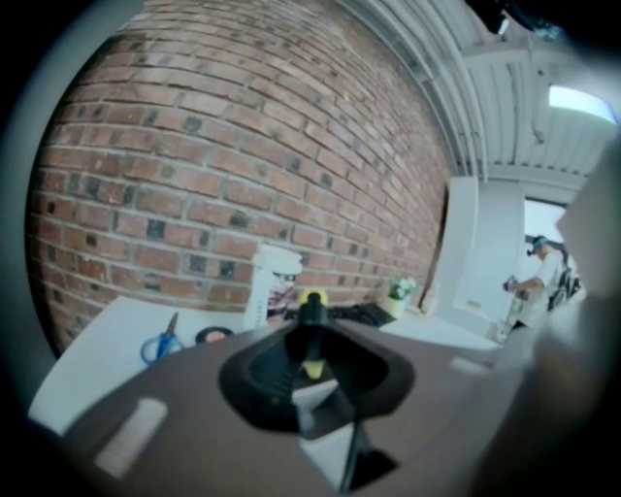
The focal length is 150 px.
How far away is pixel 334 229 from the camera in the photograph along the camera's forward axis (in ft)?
1.434

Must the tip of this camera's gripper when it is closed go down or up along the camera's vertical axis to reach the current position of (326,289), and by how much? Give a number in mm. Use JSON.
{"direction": "down", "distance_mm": 81}

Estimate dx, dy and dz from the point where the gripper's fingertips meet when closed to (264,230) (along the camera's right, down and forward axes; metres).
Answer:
(-0.117, -0.097, 0.222)

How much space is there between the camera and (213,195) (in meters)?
0.260

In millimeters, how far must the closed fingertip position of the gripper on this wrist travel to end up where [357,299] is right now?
521

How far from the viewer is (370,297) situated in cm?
62.3

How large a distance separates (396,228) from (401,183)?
0.216 m

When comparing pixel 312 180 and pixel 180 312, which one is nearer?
pixel 180 312

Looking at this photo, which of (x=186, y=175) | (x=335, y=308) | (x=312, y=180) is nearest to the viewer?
(x=186, y=175)

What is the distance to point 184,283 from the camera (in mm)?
257

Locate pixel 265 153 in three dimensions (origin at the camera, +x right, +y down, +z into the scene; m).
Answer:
(-0.105, -0.219, 0.293)

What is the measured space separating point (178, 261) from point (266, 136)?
33.9 cm

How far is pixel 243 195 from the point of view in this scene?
0.954ft

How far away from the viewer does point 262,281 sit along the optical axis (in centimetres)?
20.8

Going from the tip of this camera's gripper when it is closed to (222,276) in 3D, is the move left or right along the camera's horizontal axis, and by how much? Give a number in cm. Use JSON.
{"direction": "left", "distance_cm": 20.8}

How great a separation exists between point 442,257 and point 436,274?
0.152m

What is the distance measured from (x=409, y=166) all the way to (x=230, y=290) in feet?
3.080

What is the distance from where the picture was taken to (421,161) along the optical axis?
2.282 feet

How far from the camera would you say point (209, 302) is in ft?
0.953

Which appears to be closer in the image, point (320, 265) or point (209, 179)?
point (209, 179)

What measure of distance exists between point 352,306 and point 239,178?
53.0cm

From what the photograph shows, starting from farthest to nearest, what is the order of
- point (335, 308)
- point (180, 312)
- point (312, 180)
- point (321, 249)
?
point (335, 308) > point (321, 249) > point (312, 180) > point (180, 312)

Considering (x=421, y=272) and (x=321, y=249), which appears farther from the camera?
(x=421, y=272)

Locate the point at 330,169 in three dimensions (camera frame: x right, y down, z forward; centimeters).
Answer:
(5.5, -22.9, 38.8)

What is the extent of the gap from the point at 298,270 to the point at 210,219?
21.2 centimetres

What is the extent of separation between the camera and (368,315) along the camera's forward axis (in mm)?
455

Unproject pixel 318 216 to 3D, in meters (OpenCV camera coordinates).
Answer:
(0.021, -0.089, 0.400)
